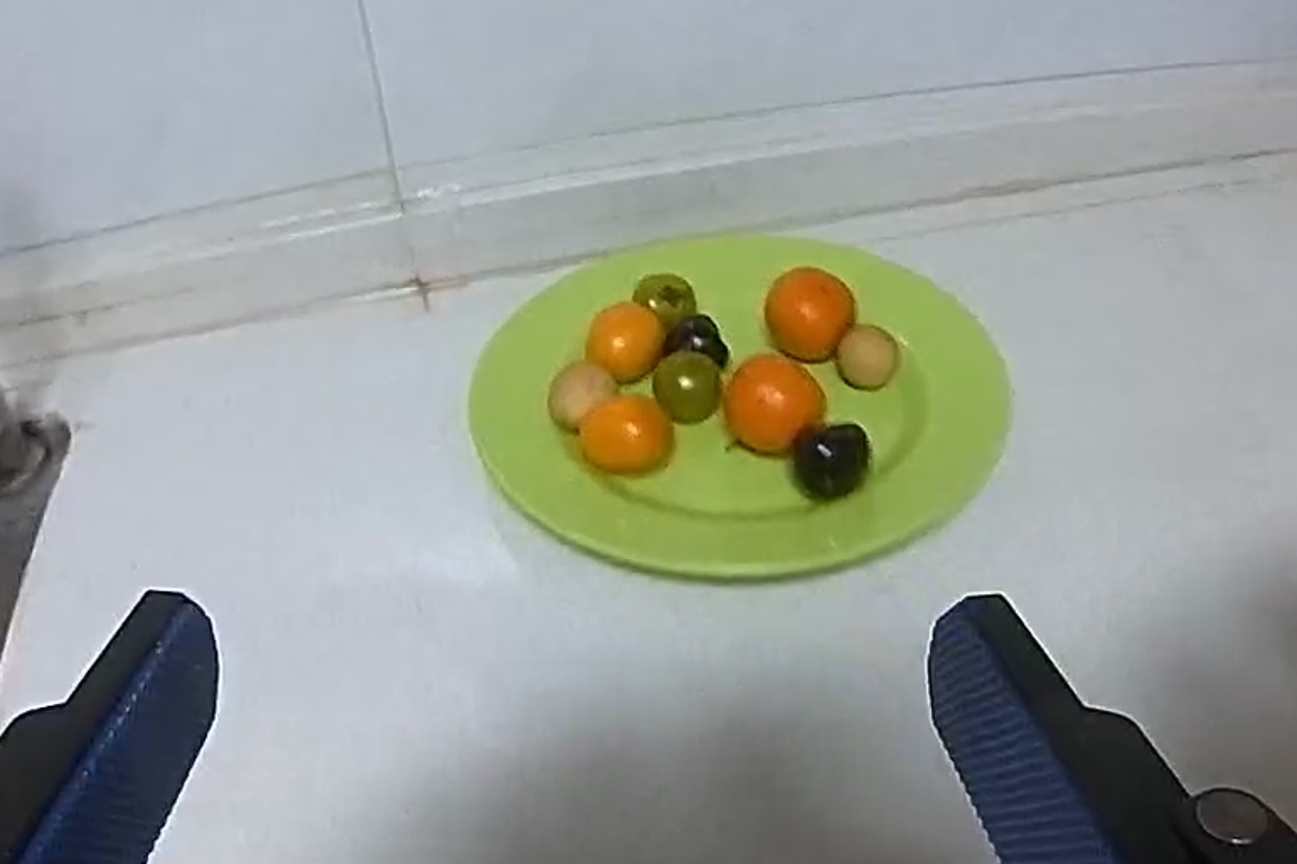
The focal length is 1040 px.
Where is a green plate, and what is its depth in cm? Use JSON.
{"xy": [730, 511], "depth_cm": 37.3}
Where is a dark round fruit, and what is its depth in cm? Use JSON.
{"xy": [832, 458], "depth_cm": 36.0}
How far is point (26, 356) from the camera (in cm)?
52.0
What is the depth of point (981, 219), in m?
0.539
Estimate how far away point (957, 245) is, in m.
0.520
